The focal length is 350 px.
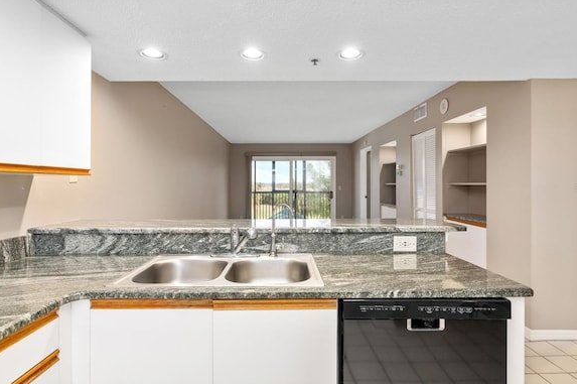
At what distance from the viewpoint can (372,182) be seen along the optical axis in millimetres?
7325

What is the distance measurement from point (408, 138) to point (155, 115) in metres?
3.50

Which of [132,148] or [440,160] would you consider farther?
[440,160]

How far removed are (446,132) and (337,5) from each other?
297cm

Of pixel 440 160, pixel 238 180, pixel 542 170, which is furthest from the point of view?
pixel 238 180

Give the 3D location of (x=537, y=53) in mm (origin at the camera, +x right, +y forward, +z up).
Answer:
(1605, 2247, 890)

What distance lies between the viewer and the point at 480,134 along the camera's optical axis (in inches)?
157

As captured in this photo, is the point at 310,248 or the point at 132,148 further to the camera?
the point at 132,148

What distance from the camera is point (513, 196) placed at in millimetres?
3095

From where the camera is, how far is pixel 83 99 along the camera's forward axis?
1841mm

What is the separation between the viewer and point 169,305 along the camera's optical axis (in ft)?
4.68

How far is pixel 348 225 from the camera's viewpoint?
2181 mm

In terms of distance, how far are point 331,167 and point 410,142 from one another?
4.39m

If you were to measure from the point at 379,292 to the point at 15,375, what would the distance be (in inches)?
50.2

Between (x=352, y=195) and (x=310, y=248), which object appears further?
(x=352, y=195)

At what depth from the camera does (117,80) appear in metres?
2.74

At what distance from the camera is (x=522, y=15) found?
1723 millimetres

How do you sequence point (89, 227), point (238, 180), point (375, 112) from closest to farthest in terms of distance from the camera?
1. point (89, 227)
2. point (375, 112)
3. point (238, 180)

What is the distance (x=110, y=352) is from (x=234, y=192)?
790 cm

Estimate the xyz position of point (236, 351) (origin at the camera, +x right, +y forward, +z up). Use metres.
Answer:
(-0.21, 1.43, -0.65)

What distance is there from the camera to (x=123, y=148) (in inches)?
118

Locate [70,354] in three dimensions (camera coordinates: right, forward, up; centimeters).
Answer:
(-87, 140, -65)

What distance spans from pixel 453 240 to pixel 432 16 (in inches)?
111
